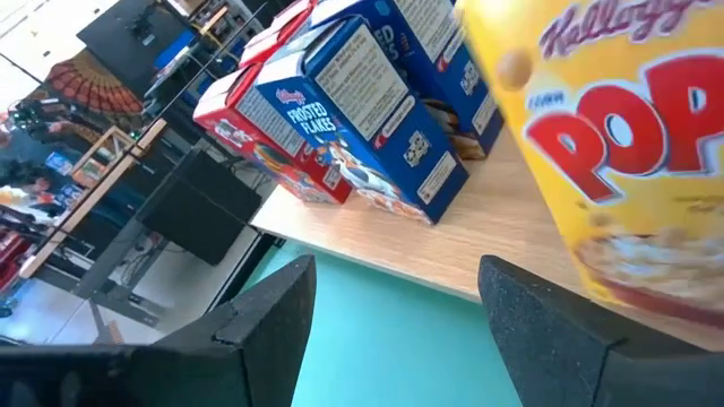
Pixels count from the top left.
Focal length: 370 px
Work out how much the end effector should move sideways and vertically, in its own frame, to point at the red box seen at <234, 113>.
Move 9.7 centimeters left and 3.1 centimeters up.

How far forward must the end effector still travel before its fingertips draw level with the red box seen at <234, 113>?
Something like 15.2 centimeters.

